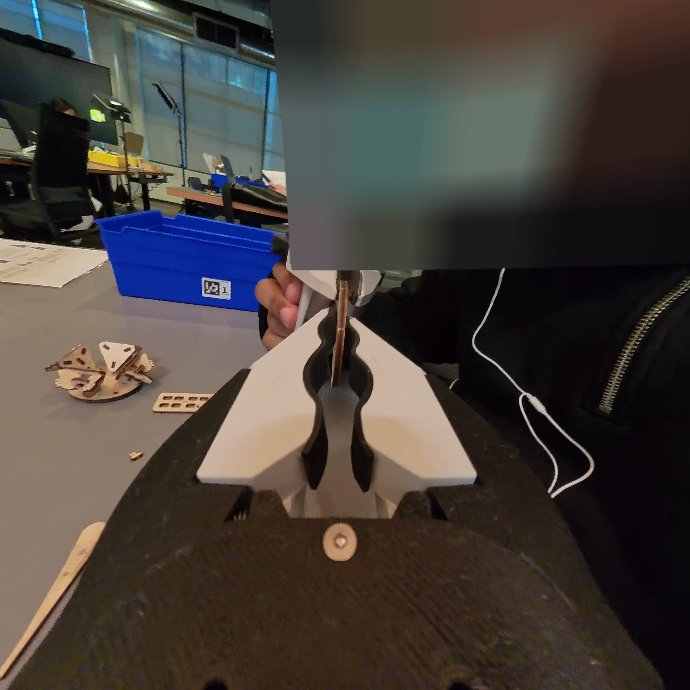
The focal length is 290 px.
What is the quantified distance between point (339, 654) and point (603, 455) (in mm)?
247

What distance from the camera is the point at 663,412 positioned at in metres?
0.170

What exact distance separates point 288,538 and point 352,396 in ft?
0.897

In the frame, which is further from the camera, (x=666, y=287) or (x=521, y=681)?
(x=666, y=287)

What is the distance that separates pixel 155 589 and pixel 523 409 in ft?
0.934

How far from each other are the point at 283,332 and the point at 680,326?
0.251 metres

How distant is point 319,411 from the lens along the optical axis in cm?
8.1

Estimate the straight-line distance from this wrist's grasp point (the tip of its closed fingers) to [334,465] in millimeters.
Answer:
139

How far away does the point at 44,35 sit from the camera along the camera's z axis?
4293 millimetres

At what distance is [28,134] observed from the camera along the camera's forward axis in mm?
2366

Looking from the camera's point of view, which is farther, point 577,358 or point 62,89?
point 62,89

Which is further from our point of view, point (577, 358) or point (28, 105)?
point (28, 105)

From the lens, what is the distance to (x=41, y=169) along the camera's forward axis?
1494 millimetres

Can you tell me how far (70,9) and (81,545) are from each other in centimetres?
768.6

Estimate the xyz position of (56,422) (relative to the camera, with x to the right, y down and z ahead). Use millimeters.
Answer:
(-217, 58, 217)

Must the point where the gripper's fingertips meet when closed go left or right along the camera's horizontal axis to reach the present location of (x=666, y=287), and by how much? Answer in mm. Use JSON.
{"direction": "right", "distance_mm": 194}

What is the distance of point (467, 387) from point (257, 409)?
29.6cm

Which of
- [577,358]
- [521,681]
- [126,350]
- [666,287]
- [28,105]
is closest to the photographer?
[521,681]

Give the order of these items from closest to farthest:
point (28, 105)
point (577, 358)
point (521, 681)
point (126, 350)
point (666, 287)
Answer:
point (521, 681), point (666, 287), point (577, 358), point (126, 350), point (28, 105)

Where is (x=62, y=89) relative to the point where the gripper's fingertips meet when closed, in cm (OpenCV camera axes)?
(-382.9, -345.4, 377.4)

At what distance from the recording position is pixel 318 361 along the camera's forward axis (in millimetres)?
102

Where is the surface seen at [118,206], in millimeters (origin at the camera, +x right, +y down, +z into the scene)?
(-3091, -1895, 3948)

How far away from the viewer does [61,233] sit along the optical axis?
172.4 centimetres

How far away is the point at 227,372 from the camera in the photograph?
0.315 meters

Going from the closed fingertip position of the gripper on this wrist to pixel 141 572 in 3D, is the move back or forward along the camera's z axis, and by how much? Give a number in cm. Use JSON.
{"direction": "back", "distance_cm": 10.3}

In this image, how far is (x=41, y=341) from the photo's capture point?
29.7 centimetres

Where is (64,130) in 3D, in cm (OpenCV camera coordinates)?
(-149.3, -114.4, 154.3)
